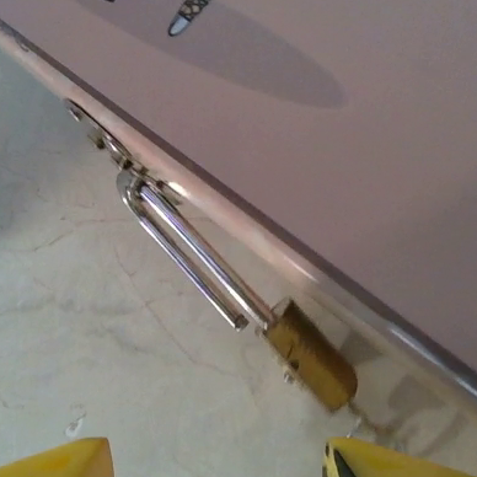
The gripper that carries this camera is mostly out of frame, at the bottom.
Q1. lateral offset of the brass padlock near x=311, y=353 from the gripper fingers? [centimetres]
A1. right: 2.3

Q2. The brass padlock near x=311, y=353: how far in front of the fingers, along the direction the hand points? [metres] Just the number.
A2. 0.029

